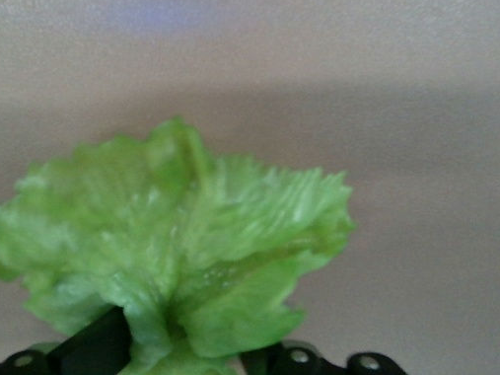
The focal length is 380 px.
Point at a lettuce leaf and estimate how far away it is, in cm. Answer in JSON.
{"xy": [166, 230], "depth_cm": 11.8}
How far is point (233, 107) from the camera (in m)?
0.13
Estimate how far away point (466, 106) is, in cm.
13.1
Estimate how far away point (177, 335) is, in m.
0.12
